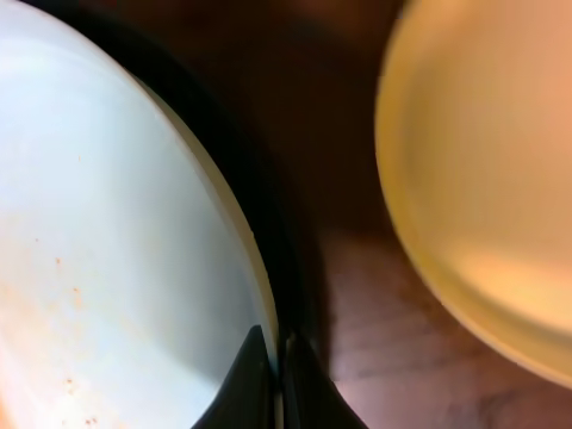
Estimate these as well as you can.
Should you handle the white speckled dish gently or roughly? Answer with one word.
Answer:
Gently
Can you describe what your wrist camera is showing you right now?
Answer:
I see part of a white, plate-like object with a few small reddish-brown specks on the left, its rim casting a dark shadow. On the right is part of a smooth yellowish-orange dish, and both are on a dark reddish-brown surface. The dark tips of my gripper are at the bottom, by the white object's rim.
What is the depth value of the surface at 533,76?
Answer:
Looks like 153 millimetres.
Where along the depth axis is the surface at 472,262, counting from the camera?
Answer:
157 millimetres, roughly.
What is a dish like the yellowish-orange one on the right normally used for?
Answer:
It is normally used for holding or serving food.
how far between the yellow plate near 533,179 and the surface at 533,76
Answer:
Looks like 40 millimetres.
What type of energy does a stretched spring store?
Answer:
Elastic potential energy
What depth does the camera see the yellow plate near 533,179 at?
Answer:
I'd estimate 153 millimetres.
